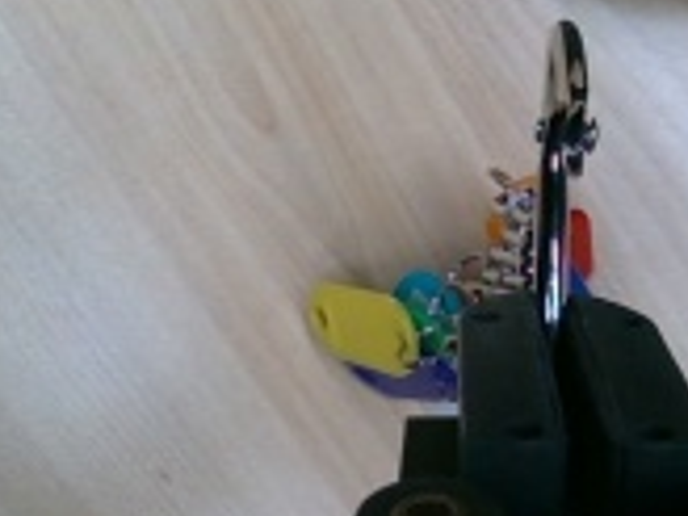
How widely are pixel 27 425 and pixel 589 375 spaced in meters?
0.21

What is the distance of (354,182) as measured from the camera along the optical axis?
0.26 m

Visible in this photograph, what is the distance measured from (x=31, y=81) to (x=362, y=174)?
0.09 meters

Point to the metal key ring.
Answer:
(560, 153)

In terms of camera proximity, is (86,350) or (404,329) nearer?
(404,329)

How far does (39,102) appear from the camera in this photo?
25.6 centimetres

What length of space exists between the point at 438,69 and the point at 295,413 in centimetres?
10.6

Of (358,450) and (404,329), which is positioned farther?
(358,450)

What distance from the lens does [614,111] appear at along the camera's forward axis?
0.26m

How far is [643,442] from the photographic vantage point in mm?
76

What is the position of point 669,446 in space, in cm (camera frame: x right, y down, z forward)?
(2.8, 1.6, 7.5)

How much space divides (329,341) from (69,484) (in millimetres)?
86

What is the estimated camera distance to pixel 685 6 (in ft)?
0.84

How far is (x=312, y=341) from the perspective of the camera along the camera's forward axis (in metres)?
0.27

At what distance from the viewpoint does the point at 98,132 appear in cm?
25.8

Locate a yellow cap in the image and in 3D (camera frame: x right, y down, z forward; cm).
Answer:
[362,329], at (0.6, 2.0, 24.8)

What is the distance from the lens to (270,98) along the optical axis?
25.7cm

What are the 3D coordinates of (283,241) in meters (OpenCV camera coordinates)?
(-0.016, -0.004, 0.262)
